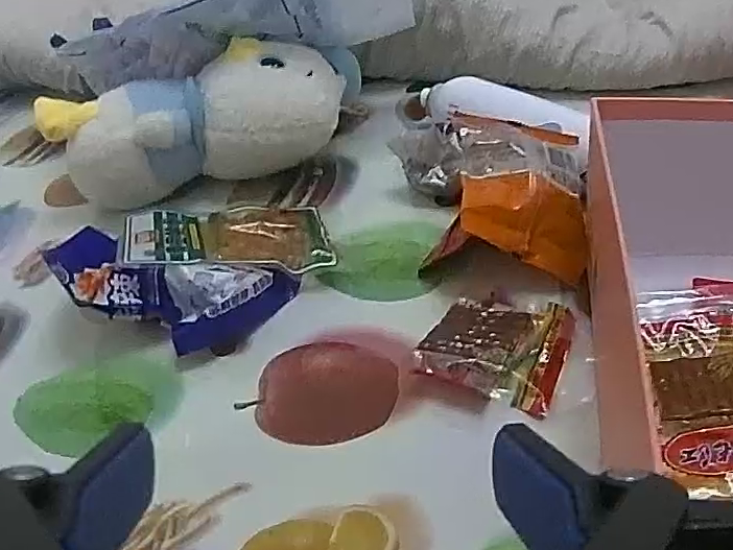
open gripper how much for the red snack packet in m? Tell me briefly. roughly 0.08 m
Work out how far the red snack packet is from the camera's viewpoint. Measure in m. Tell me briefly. About 0.44 m.
